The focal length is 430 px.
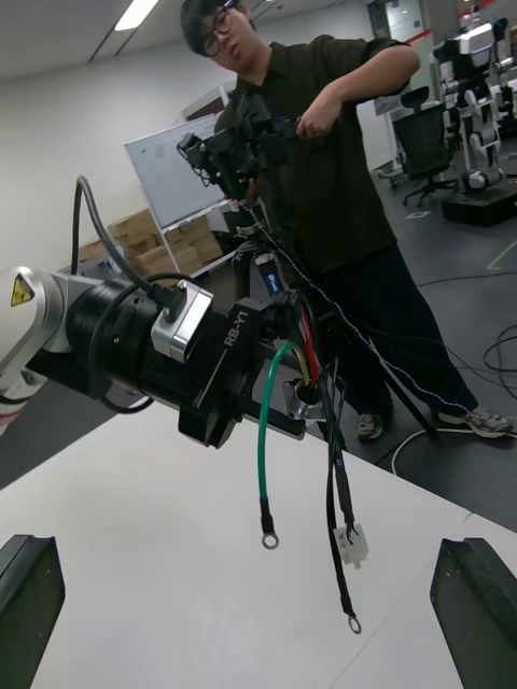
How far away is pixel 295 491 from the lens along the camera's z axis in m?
0.695

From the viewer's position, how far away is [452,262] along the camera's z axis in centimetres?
308.1

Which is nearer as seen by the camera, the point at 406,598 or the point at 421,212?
the point at 406,598

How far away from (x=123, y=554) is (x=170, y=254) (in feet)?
15.141

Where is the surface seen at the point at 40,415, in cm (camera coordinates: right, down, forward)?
(-173.5, 56.9, 344.4)

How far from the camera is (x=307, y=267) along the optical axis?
3.290 feet

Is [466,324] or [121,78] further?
[121,78]

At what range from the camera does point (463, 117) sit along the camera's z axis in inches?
135.08

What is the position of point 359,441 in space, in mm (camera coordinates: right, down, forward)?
(459, 415, 1822)

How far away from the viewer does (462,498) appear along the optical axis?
1.393 metres

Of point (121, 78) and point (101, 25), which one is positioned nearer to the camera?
point (101, 25)

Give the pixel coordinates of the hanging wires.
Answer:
(262, 452)

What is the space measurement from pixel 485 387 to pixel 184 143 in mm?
1562

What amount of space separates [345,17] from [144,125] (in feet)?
9.650

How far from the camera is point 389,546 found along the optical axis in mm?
551

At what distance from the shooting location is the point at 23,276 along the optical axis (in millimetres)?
342

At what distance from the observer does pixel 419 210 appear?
4.526m

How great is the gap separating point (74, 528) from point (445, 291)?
2597mm
